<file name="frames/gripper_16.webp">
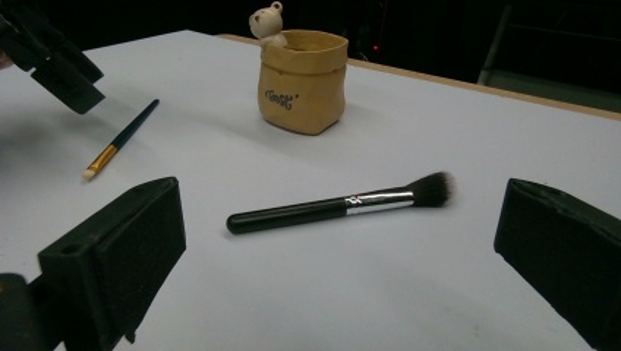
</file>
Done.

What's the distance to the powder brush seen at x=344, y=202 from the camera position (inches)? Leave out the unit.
7.9

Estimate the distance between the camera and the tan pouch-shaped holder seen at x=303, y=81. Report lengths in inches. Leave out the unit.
10.5

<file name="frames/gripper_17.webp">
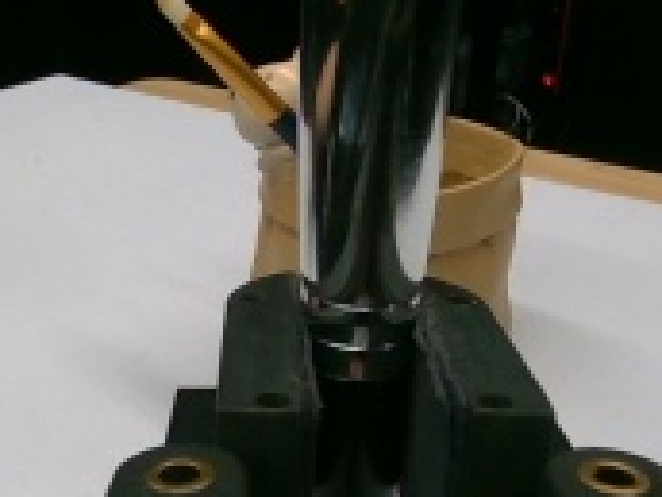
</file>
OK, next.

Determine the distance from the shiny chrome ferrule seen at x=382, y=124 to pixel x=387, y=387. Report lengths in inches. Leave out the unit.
1.0

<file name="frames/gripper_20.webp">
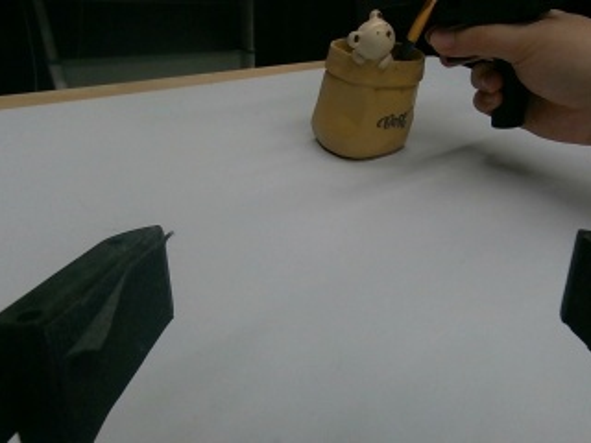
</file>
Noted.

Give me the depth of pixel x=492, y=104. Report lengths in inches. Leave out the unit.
11.7

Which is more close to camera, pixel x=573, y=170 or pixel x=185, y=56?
pixel x=573, y=170

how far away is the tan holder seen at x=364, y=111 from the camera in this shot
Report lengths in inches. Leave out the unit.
11.6

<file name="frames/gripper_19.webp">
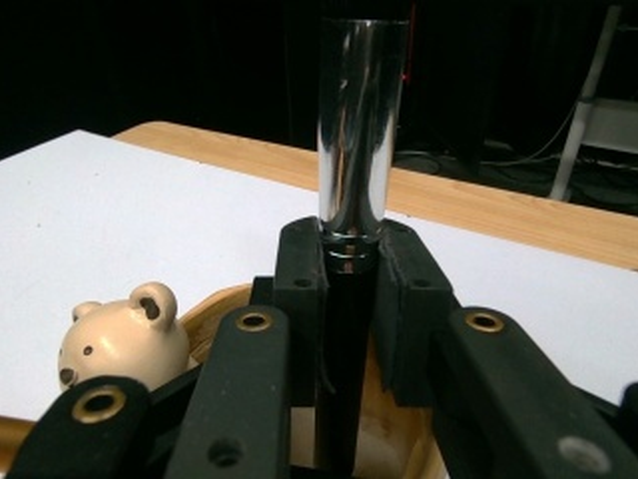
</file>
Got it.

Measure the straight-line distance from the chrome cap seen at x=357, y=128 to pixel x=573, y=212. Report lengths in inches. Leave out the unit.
11.7

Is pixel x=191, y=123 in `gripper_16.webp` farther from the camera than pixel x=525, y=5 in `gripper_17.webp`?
No

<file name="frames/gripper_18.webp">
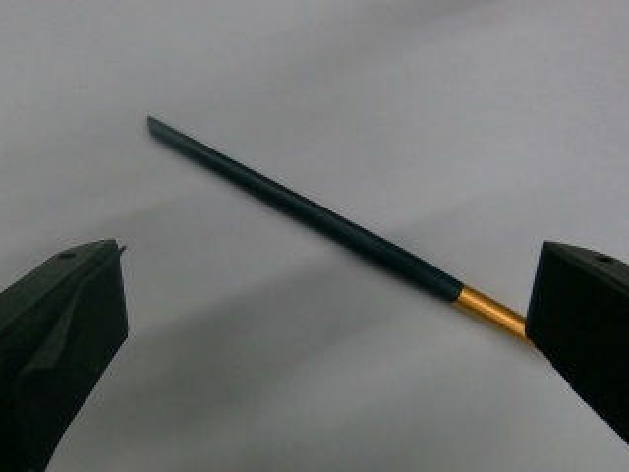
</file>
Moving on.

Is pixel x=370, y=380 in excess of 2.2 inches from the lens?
Yes

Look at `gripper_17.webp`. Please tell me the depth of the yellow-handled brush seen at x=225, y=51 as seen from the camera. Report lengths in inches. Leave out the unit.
8.4

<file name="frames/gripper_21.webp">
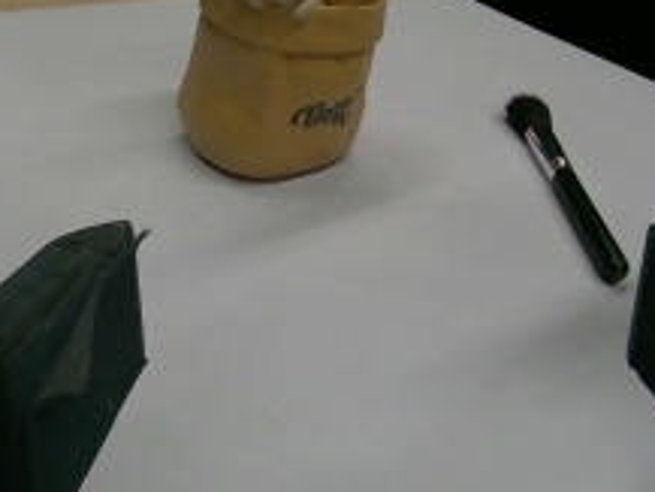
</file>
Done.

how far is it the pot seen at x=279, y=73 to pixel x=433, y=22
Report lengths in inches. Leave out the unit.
12.0

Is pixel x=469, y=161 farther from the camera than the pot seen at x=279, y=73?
Yes

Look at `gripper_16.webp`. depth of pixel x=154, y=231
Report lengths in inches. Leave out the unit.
2.8

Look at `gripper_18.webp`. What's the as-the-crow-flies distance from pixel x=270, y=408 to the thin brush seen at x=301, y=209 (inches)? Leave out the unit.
2.3

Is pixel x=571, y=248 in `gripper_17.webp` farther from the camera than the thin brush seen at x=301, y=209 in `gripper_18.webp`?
Yes

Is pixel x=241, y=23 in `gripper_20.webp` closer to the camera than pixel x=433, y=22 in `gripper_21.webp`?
No

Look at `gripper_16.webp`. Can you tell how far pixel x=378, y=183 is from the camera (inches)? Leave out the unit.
9.4

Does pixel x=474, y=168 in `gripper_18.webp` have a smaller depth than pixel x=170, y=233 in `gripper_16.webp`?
No

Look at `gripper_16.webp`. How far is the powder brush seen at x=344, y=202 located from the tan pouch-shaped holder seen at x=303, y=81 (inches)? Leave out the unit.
4.7

